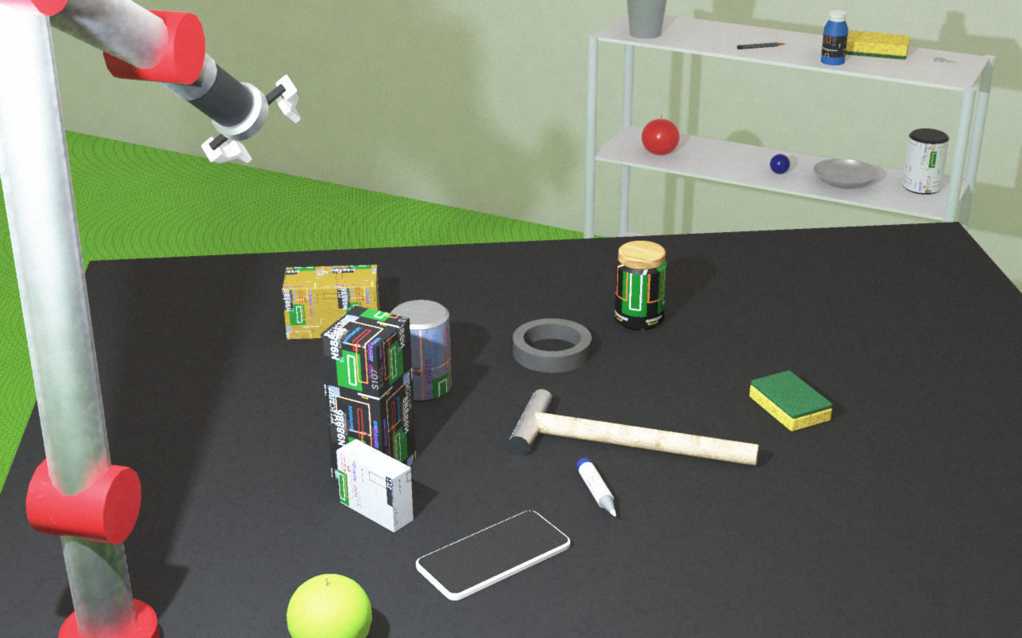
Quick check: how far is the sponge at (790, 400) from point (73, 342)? 0.89 metres.
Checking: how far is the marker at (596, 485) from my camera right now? 1.60 metres.
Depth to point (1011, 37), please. 3.57 metres.
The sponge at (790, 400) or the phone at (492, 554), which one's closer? The phone.
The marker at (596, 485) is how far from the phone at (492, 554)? 0.16 metres.
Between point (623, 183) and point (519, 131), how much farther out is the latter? 1.20 metres.
